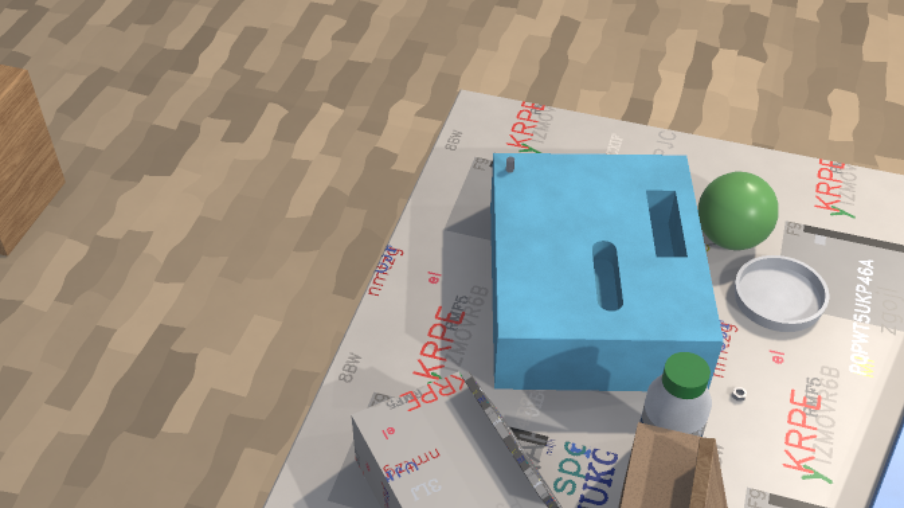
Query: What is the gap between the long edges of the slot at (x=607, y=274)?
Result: about 1.9cm
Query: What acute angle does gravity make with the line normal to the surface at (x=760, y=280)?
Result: about 0°
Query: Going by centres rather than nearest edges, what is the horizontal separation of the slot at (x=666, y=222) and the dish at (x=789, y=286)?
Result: about 10.3cm
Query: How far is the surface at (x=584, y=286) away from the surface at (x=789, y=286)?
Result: about 19.8cm
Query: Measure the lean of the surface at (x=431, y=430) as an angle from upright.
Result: about 90°
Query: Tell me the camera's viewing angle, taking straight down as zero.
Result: about 44°
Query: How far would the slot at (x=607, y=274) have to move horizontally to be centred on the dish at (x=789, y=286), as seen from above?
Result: about 15.6cm
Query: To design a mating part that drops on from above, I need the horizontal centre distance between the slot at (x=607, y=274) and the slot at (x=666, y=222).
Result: about 7.8cm
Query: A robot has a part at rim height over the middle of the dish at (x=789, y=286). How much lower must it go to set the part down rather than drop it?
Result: about 0.9cm
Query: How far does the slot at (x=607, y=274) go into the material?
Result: about 2.1cm
